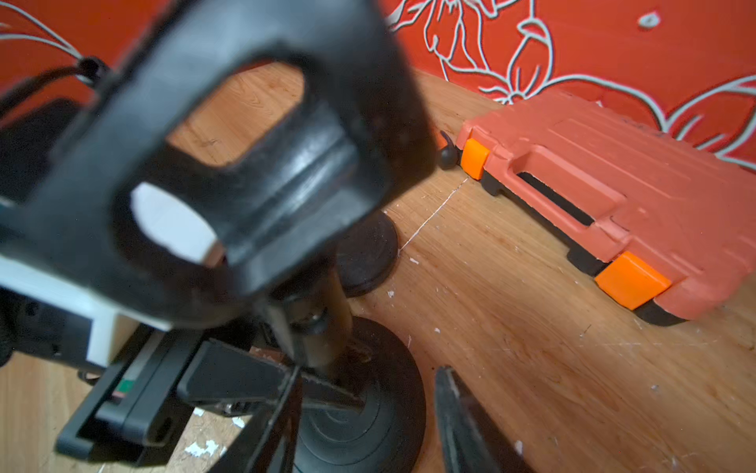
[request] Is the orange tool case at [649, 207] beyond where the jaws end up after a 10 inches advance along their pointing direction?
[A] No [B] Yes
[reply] A
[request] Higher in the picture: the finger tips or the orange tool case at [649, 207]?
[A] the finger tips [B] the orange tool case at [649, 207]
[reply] B
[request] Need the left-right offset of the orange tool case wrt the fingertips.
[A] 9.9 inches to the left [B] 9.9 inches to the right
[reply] B
